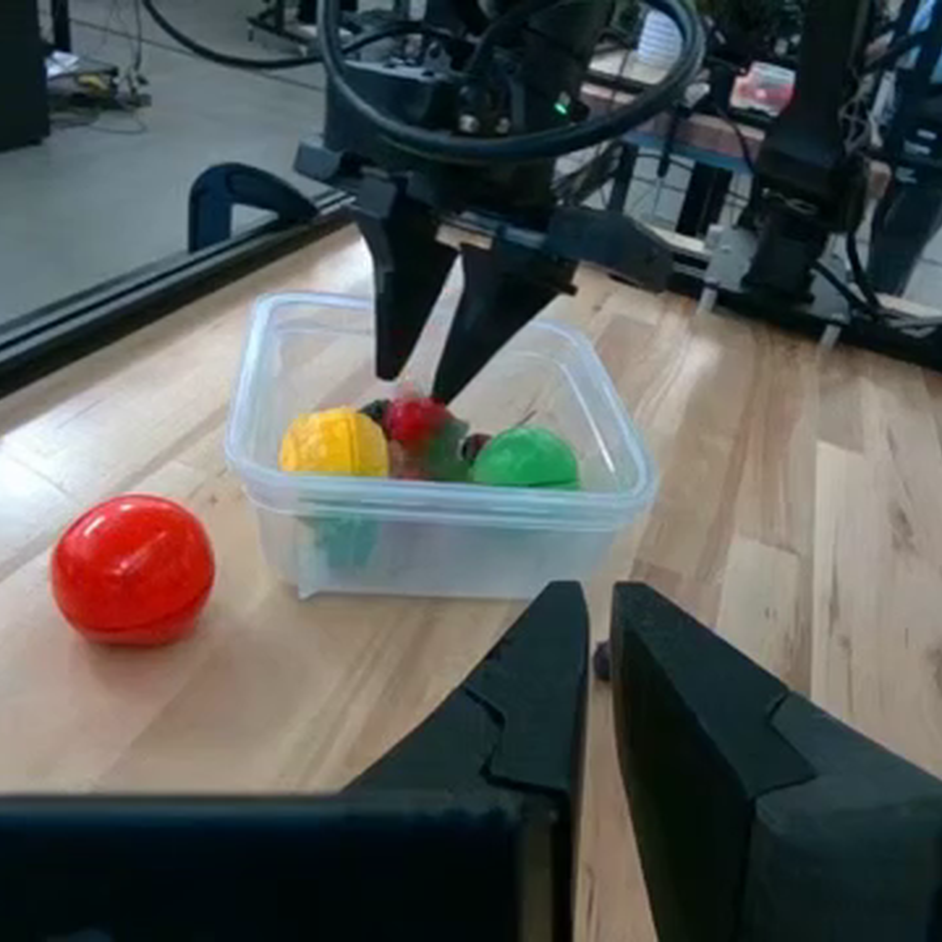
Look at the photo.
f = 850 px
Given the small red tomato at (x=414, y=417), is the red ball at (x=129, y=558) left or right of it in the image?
left
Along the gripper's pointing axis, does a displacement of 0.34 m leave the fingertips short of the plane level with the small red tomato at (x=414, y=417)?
no
